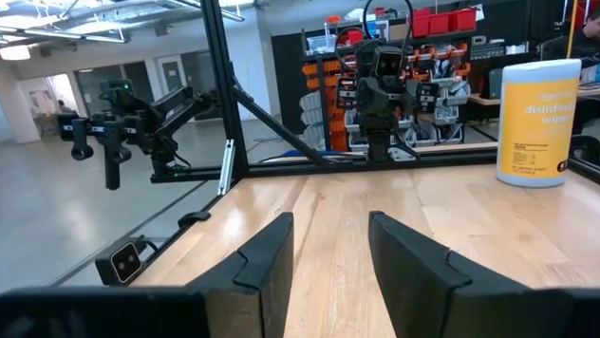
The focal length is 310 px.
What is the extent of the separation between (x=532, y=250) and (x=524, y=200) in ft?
0.51

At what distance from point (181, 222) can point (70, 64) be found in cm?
596.5

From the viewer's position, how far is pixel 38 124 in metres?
4.99

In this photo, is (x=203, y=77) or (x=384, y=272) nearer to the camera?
(x=384, y=272)

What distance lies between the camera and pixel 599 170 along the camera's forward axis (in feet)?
1.78

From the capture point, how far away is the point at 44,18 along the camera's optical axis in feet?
14.87

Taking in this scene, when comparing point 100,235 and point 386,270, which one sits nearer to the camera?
point 386,270

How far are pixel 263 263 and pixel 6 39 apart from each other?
6623 mm

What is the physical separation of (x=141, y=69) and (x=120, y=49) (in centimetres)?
45.7

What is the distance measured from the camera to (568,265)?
346mm

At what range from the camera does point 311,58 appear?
2651 millimetres

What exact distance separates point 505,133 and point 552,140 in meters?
0.07

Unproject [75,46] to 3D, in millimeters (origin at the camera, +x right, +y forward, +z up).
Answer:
(-3700, 5014, 2008)

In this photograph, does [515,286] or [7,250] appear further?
[7,250]

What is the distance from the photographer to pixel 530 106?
512mm

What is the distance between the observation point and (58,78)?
4.99 meters

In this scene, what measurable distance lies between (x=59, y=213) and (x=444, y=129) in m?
3.73

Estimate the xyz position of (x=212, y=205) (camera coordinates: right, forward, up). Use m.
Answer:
(-0.191, 0.666, -0.080)

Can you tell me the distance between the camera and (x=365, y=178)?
696 millimetres

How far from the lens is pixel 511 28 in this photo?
3790 millimetres

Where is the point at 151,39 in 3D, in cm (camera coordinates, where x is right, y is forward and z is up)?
(-255.7, 525.5, 222.7)

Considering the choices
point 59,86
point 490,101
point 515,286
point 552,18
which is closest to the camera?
point 515,286

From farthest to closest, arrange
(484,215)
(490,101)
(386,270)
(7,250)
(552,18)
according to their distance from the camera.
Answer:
(552,18), (7,250), (490,101), (484,215), (386,270)
